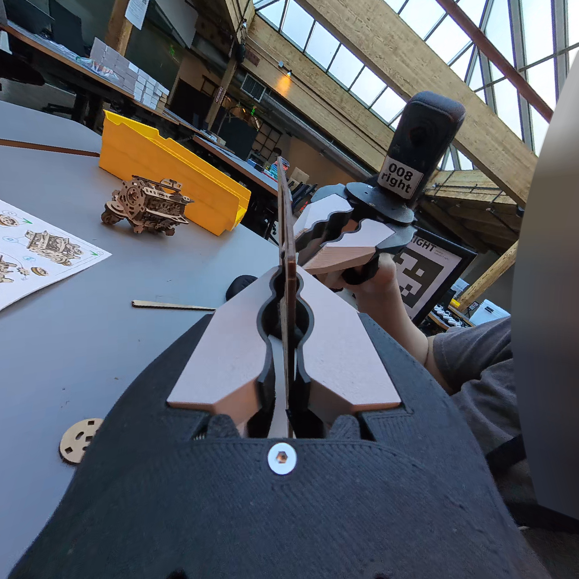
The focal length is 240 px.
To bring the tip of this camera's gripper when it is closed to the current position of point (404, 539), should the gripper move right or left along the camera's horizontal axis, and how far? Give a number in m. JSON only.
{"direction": "right", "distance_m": 0.020}

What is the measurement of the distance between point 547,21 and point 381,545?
6751 mm

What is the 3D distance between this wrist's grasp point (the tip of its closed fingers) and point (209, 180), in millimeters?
430

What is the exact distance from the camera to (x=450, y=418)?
6.1 cm

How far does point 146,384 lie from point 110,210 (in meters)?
0.350

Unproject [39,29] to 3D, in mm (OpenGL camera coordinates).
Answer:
(-1777, 1847, -1727)

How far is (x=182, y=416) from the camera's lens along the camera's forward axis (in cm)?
6.2

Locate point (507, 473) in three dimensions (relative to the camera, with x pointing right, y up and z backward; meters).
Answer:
(0.198, -0.168, -0.221)

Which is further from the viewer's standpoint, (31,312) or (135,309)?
(135,309)

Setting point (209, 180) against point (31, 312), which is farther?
point (209, 180)

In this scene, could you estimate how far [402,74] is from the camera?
354.0 cm

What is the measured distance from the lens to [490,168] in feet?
13.265

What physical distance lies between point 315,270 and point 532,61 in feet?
22.243

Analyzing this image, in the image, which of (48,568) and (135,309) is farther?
(135,309)

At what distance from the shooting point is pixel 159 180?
495mm

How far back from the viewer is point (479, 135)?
3861mm

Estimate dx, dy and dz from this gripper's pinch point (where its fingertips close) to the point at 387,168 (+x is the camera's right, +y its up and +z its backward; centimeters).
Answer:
(9.7, 10.4, -8.6)

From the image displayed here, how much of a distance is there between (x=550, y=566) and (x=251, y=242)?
660 millimetres

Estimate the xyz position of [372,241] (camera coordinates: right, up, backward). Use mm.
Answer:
(63, 37, -185)

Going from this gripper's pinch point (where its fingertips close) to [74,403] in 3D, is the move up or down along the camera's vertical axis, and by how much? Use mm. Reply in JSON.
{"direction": "down", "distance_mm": 88}

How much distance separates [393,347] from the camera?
3.18 inches

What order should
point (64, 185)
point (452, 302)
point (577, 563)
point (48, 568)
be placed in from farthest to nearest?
point (452, 302) → point (64, 185) → point (577, 563) → point (48, 568)

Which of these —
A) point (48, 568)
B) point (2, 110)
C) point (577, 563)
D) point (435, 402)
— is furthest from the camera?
point (2, 110)

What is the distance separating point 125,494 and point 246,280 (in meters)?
0.371

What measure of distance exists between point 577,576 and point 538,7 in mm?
6702

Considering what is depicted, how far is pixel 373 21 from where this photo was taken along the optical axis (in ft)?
10.859

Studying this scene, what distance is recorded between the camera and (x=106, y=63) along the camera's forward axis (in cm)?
235.7
